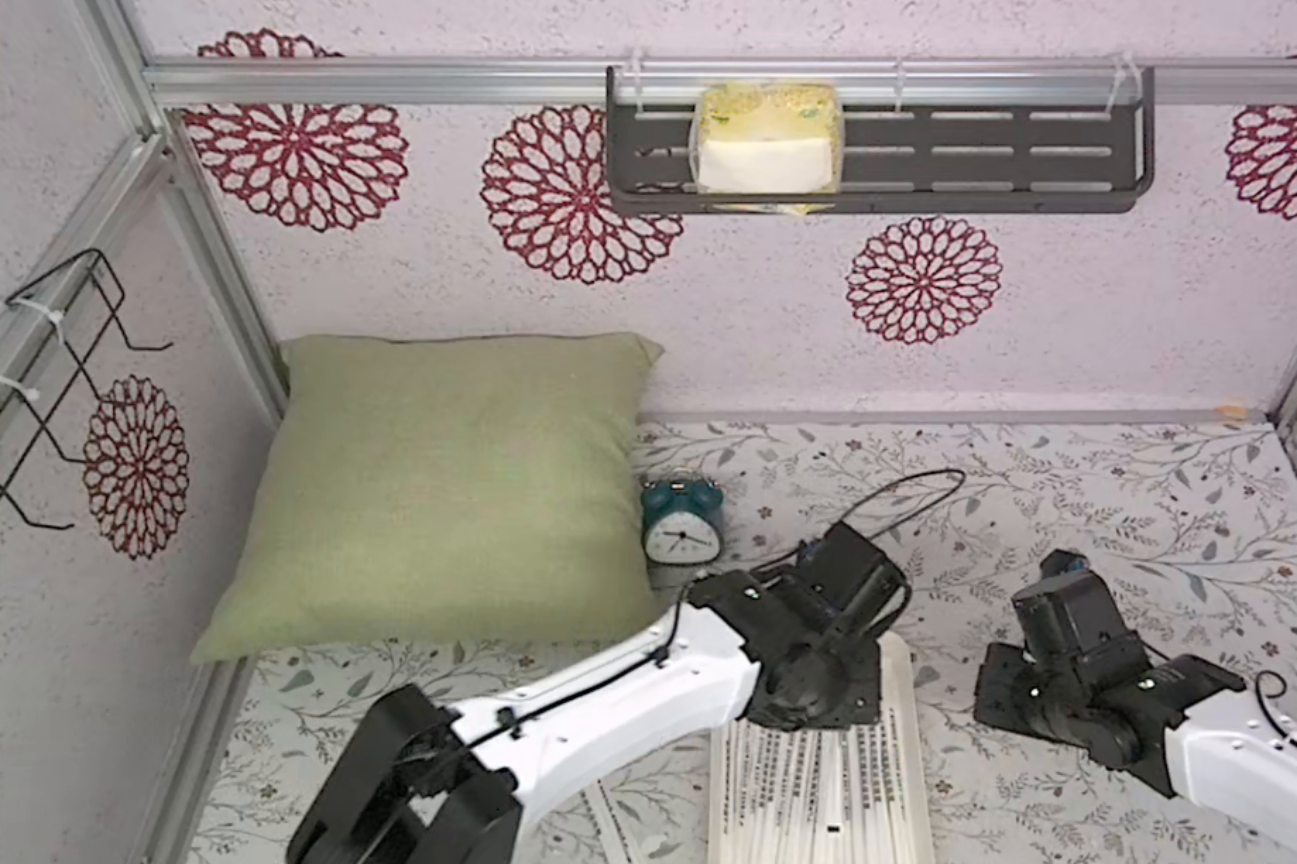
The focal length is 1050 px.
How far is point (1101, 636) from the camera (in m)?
0.694
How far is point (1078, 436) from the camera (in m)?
1.232
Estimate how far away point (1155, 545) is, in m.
1.128
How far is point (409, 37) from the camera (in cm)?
93.3
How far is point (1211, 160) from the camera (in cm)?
104.8
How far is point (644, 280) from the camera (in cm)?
114.7
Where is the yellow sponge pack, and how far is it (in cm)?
(761, 144), 92.3 cm
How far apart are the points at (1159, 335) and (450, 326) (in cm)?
81.1
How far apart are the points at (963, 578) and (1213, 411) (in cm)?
42.8
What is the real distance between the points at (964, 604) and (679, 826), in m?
0.370
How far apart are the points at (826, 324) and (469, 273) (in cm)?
39.7
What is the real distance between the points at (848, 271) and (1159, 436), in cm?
42.3
